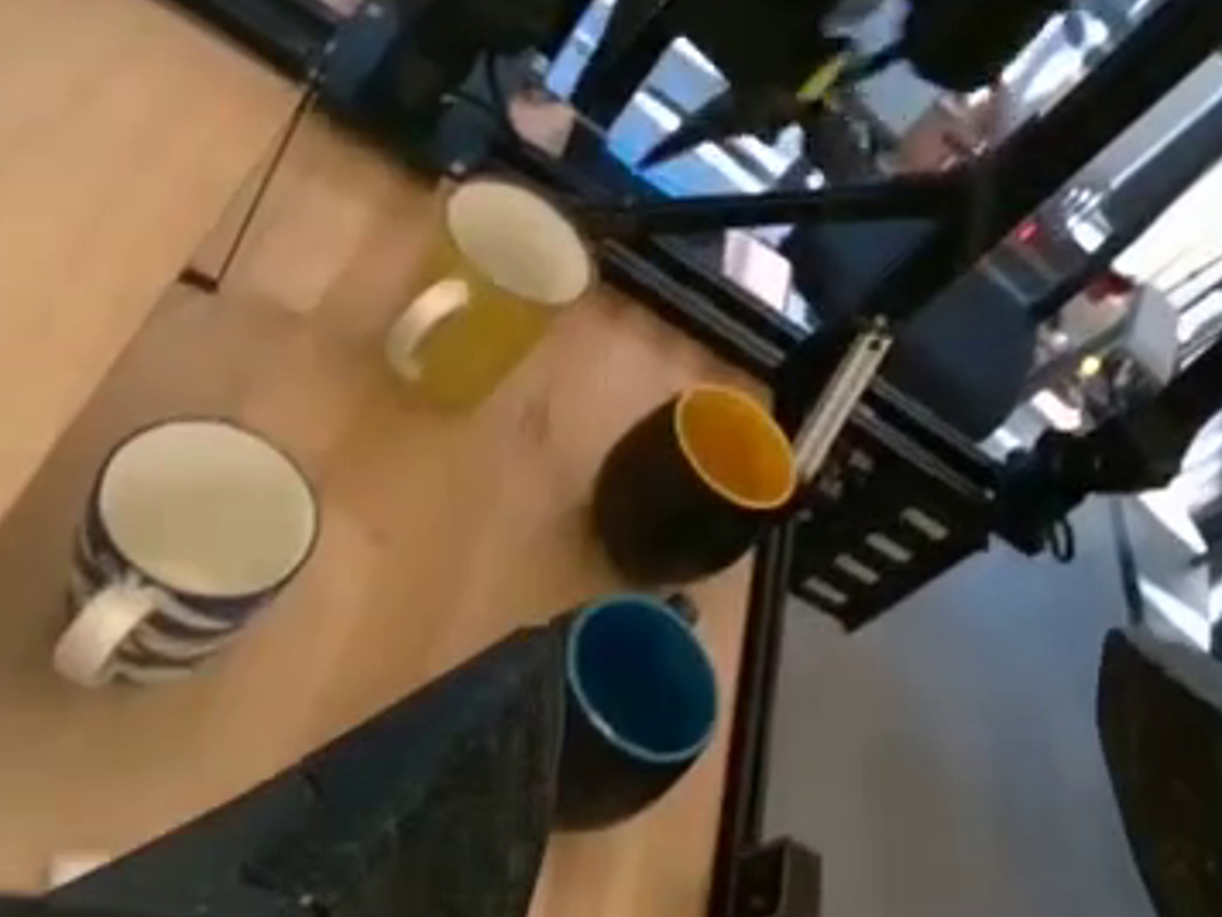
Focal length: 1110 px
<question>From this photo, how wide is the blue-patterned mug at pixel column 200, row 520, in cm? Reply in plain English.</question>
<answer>The blue-patterned mug at pixel column 200, row 520 is approximately 7.6 cm in width.</answer>
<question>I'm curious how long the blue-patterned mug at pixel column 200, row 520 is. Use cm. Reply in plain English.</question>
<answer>The true length of the blue-patterned mug at pixel column 200, row 520, not its pixel size, is 11.7 cm.</answer>
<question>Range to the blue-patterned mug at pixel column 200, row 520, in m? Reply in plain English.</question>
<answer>The blue-patterned mug at pixel column 200, row 520 lies at roughly 0.437 m from the camera.</answer>
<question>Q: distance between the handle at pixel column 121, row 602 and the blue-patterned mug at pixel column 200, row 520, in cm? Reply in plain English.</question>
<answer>Measured point to point, the handle at pixel column 121, row 602 and the blue-patterned mug at pixel column 200, row 520 are 4.4 cm apart.</answer>
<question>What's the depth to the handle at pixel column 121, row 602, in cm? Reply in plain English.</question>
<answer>From the lens, the handle at pixel column 121, row 602 is about 40.9 cm away.</answer>
